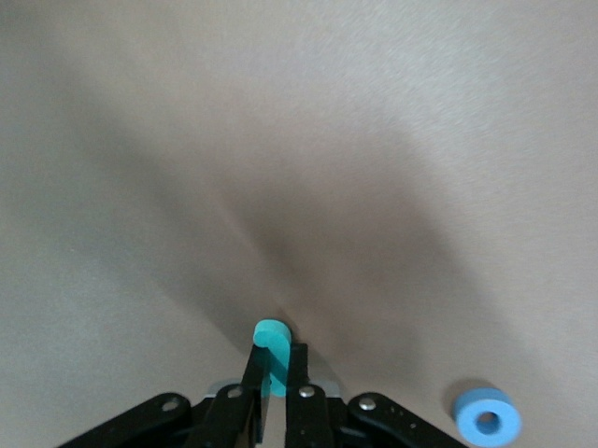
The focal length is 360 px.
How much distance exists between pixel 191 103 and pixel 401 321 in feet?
0.406

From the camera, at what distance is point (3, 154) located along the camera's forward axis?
159 millimetres

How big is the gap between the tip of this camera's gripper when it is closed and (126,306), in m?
0.077

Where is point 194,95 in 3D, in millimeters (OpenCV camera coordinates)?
(-42, -52, 141)

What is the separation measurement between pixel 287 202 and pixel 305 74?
0.160 feet

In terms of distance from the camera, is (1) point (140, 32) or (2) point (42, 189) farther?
(2) point (42, 189)

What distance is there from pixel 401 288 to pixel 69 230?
0.492 feet

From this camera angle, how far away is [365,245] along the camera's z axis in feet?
0.481

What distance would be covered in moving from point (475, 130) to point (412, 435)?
0.102m

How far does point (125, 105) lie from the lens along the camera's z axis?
0.477 feet

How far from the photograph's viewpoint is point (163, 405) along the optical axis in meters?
0.108

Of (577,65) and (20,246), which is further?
(20,246)

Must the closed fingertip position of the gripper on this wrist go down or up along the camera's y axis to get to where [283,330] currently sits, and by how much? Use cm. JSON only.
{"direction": "up", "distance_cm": 1.8}

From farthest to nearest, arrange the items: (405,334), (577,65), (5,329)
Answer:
(5,329) → (405,334) → (577,65)

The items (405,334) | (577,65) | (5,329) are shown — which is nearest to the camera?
(577,65)

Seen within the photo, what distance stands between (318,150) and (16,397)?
0.691 feet

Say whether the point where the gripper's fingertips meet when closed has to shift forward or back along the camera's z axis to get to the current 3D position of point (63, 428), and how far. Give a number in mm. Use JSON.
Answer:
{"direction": "forward", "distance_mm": 33}

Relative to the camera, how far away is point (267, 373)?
0.479 feet

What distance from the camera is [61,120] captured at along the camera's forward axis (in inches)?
5.95

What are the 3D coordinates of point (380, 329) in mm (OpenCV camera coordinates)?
(34, 43, 155)

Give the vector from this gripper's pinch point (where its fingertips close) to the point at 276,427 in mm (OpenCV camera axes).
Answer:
(-2, 36, 12)

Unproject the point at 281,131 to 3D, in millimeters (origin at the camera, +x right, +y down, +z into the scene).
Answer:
(-8, -37, 139)

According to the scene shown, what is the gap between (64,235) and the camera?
16.5 cm

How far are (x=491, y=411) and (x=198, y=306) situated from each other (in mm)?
135

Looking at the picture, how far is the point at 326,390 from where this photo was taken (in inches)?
6.48

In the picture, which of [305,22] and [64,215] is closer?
[305,22]

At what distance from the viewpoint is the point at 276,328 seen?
15.4cm
